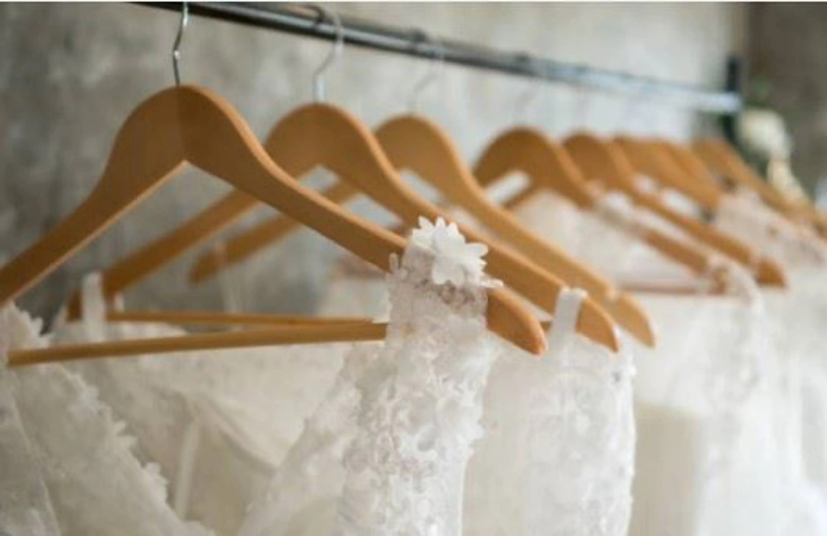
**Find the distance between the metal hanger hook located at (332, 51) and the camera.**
Roughly 134.5 cm from the viewpoint.

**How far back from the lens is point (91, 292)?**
I'd say 139.0 cm.

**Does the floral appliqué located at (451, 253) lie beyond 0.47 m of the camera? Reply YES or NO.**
YES

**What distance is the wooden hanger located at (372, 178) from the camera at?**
The depth is 125.1 cm.

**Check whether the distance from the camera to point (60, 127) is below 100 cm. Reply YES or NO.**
NO

